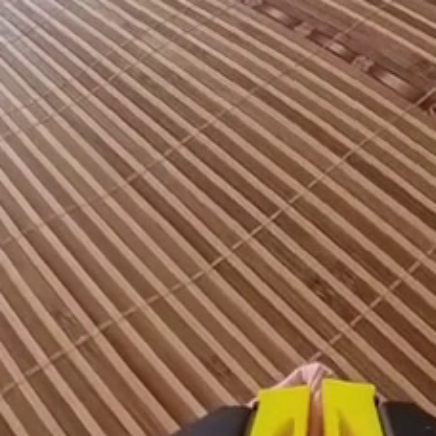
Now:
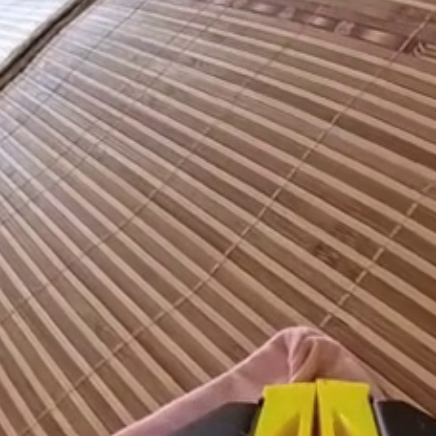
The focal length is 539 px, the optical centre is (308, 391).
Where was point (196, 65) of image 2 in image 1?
[197, 53]
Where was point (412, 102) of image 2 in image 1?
[420, 158]
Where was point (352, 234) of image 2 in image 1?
[351, 276]
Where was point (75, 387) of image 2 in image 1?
[26, 377]
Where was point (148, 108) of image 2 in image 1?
[136, 83]
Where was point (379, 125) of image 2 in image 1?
[387, 172]
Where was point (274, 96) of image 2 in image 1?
[280, 111]
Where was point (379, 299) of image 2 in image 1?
[376, 348]
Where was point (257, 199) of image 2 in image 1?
[255, 216]
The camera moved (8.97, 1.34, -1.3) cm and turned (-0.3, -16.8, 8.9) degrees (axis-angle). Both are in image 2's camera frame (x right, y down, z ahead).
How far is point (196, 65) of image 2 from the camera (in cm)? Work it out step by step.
Match in image 1: (197, 53)
Lens distortion: too large to triangulate
Depth ≈ 46.9 cm
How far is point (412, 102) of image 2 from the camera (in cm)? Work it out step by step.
Match in image 1: (420, 158)
Lens distortion: too large to triangulate
Depth ≈ 36.7 cm
